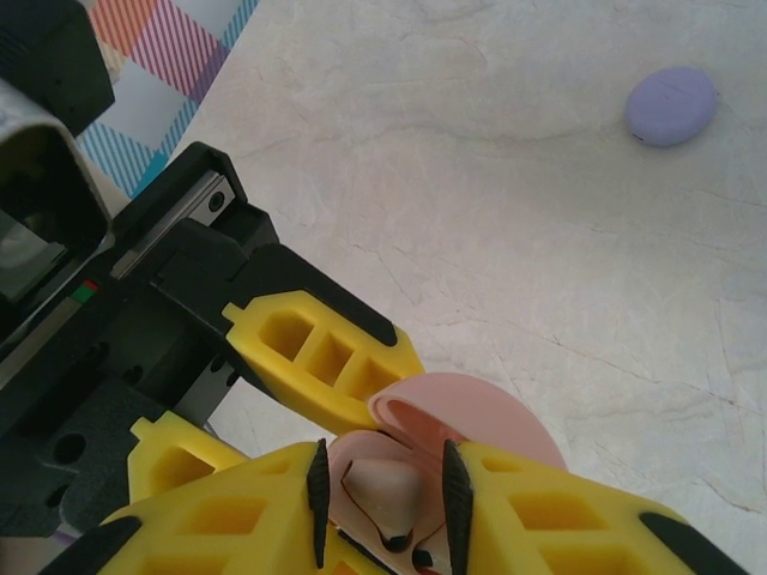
[request] What move do the gripper fingers need, in their own frame, to reach the small pale pink earbud near (381, 485)?
[reply] left: 0.1 cm, down: 0.4 cm and back: 0.1 cm
